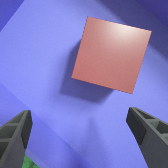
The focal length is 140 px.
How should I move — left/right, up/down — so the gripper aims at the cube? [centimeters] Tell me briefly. Translate 2.6 cm to the right and 3.2 cm up.
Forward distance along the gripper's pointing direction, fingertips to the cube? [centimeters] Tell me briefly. 3.1 cm from the fingertips.
